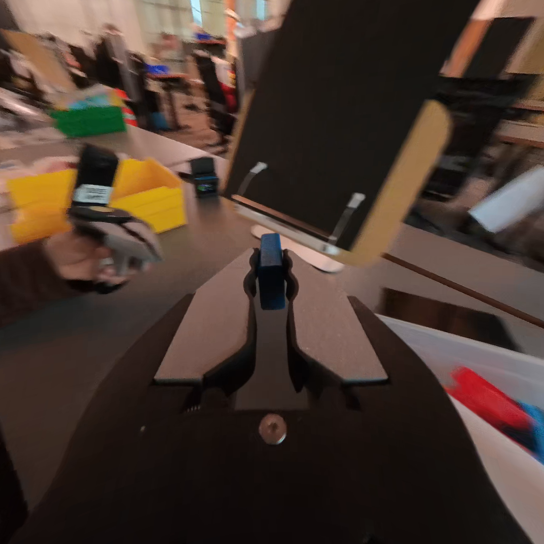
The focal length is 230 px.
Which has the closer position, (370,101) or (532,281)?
(370,101)

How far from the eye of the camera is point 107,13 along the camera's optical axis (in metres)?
4.76

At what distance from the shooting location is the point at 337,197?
0.35 metres

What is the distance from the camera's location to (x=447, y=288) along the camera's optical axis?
42.5 cm

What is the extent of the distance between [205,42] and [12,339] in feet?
20.07

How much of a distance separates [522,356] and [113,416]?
33.1 centimetres

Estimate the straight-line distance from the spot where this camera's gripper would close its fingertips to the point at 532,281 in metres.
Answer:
0.59

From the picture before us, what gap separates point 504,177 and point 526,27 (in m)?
1.00

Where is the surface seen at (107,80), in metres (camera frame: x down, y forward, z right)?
(-2.460, 2.925, -2.108)

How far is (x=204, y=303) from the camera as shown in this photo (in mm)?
90

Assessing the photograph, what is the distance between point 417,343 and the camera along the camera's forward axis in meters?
0.25

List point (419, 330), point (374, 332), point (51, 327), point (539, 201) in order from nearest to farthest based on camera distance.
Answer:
point (374, 332) → point (419, 330) → point (51, 327) → point (539, 201)

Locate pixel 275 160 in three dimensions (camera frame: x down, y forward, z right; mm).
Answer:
(-196, 401, 6)

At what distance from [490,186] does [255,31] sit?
323.4 cm

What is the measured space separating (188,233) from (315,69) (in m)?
0.39

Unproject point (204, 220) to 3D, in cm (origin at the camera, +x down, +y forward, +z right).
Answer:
(-13.0, 57.1, -16.8)

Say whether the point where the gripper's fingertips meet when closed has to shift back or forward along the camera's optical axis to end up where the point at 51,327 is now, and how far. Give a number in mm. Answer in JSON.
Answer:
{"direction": "forward", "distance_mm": 187}

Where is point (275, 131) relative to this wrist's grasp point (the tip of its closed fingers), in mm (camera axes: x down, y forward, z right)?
(-230, 245, 6)

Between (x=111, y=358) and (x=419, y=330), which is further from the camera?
(x=111, y=358)

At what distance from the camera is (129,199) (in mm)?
435

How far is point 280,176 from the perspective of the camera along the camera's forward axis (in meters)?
0.40

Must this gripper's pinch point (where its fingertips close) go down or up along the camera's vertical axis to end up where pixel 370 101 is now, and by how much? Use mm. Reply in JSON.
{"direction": "up", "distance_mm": 228}

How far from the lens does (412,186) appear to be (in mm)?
307

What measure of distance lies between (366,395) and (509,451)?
214 millimetres

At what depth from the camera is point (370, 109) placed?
32.5 cm

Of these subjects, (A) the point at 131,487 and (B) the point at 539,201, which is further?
(B) the point at 539,201

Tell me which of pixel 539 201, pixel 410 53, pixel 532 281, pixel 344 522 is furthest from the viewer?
pixel 539 201
